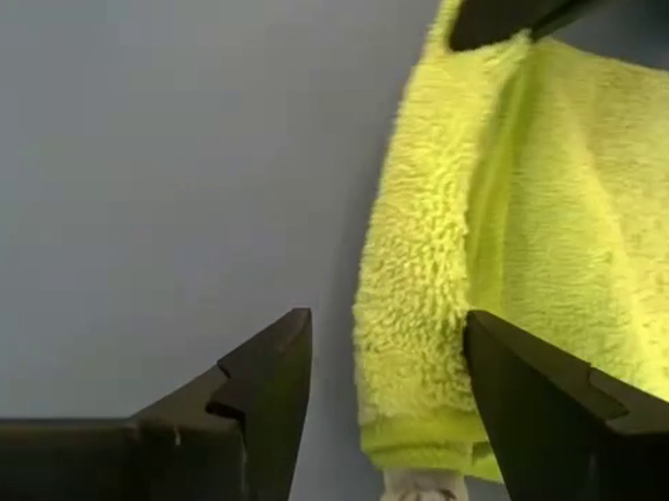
**Question:** Which way is the towel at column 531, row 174 from the fingertips, left or right, and how far (centimetres)? Roughly is fine. Answer in a sentence.
**Answer:** The side-to-side move that centers the gripper on the towel is 5 centimeters to the right.

**Question:** Looking at the wrist camera feed, what's the up/down separation between the towel and the gripper's pointing line (centimetres)? Roughly is fine. Answer in a sentence.
**Answer:** Aligning the fingers with the towel, as seen in the wrist camera, takes a vertical move of 3 centimeters up.

**Question:** Tool tip moves 10 centimeters along its heading. Still short of the towel afterwards?
**Answer:** No.

